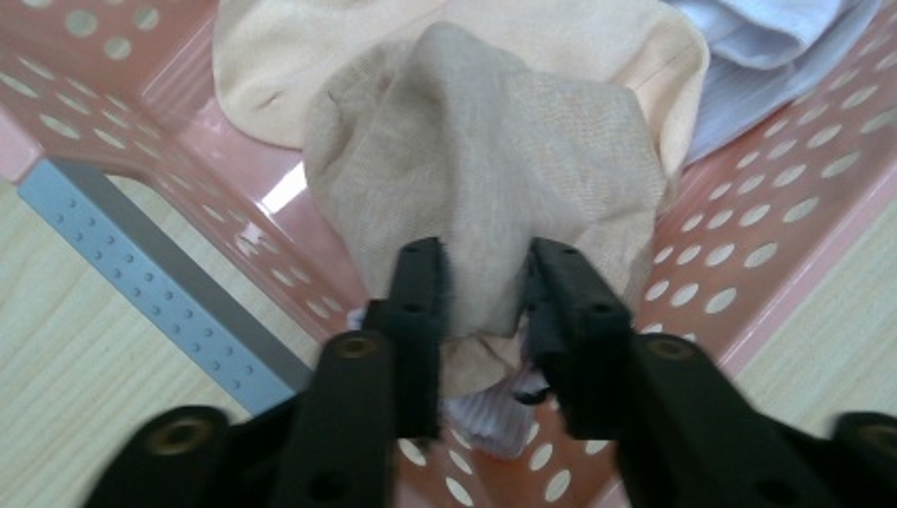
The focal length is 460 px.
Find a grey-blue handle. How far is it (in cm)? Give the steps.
Location: (136, 286)
Edges: (138, 308), (187, 255)
Span in the image = sqrt((187 - 138)**2 + (308 - 255)**2) = 72 px
Real span ~ 1.6 cm
Depth = focal length * real span / span in the image = 460 * 1.6 / 72 = 10.2 cm
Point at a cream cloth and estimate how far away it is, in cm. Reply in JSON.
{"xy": [591, 41], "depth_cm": 15.7}
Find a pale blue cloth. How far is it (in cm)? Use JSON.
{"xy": [773, 41], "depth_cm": 15.0}
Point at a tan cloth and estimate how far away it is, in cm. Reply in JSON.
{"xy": [498, 159], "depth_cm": 10.2}
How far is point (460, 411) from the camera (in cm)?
13.9
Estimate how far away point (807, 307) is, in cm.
18.3
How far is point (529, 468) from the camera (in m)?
0.127
